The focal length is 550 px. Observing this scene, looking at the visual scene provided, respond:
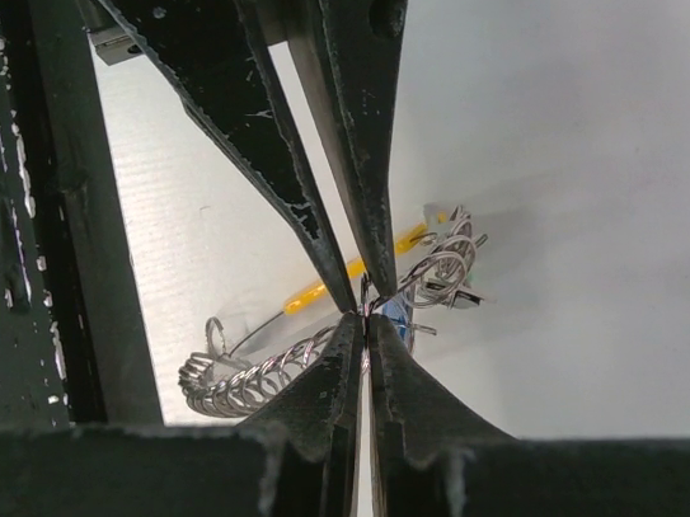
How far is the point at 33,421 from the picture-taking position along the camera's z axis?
261 mm

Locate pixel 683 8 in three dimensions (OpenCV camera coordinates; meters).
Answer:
(0.175, -0.130, 0.273)

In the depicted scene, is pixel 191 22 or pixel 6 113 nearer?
pixel 191 22

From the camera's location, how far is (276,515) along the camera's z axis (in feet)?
0.10

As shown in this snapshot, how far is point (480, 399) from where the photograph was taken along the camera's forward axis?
0.26 m

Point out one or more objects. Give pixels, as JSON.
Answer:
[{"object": "yellow key", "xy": [357, 269]}]

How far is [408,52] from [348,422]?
0.23m

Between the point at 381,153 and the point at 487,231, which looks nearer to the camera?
the point at 381,153

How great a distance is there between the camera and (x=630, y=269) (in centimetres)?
26.2

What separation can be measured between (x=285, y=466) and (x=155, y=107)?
0.27m

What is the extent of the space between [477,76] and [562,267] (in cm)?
10.4

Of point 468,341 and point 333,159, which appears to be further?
point 468,341

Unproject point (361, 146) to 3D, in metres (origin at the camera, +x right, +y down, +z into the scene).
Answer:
(0.004, -0.024, 0.120)

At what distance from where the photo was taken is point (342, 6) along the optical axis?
99 millimetres

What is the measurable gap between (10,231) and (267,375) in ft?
0.50

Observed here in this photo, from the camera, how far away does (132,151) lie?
0.27m

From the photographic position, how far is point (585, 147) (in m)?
0.27

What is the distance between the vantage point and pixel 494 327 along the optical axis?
262 mm
